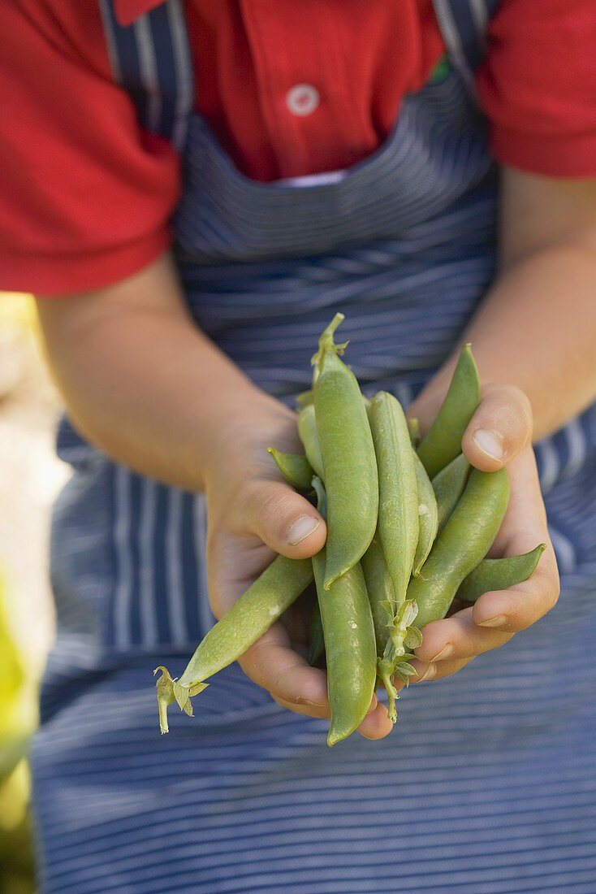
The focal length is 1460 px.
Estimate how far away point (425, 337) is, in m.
0.556
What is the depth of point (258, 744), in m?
0.497
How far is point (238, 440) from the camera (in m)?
0.478
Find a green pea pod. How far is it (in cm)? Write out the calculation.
Pixel: (344, 458)
Edge pixels: (334, 319), (352, 566)
Size in the image = √((352 - 334)² + (566 - 319)²) = 248 px
True size ≈ 7.3 cm
Depth = focal length × true size / size in the image = 1460 × 7.3 / 248 = 43.0 cm
